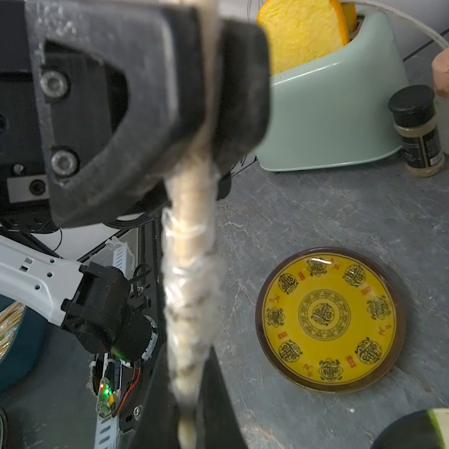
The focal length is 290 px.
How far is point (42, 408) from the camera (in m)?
0.486
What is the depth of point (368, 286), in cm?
31.8
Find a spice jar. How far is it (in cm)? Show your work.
Pixel: (411, 102)
Endpoints: (408, 86), (423, 176)
Size in pixels = √((423 - 408)² + (176 - 86)²) = 91 px
Actual size ≈ 10.8 cm
Distance from the camera = focal length · actual size / size in pixels = 290 · 10.8 / 91 = 34.4 cm
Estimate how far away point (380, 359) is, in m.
0.269
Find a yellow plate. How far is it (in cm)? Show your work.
Pixel: (329, 312)
Endpoints: (267, 356), (391, 286)
Size in pixels = √((391 - 267)² + (356 - 286)²) = 142 px
Actual size ≈ 14.5 cm
Distance from the camera = focal length · actual size / size in pixels = 290 · 14.5 / 142 = 29.6 cm
